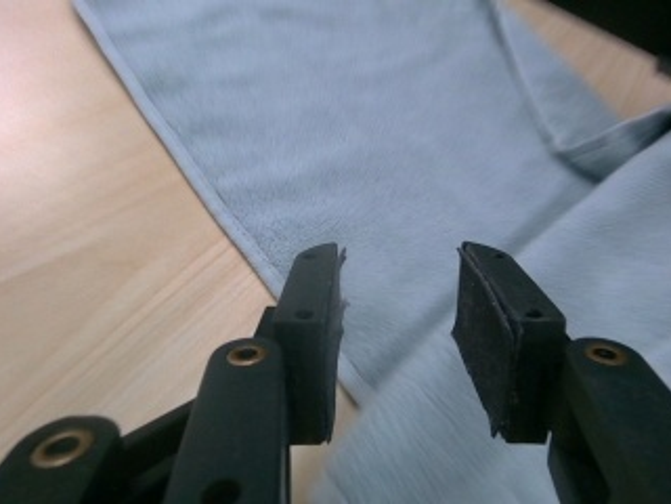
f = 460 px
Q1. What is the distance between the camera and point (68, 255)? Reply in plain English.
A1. Depth: 177 mm.

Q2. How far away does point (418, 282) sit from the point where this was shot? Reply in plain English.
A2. About 207 mm.

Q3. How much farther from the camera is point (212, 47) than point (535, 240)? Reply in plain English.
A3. It's 58 mm deeper.

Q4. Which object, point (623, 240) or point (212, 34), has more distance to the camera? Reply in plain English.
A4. Point (212, 34) is farther.

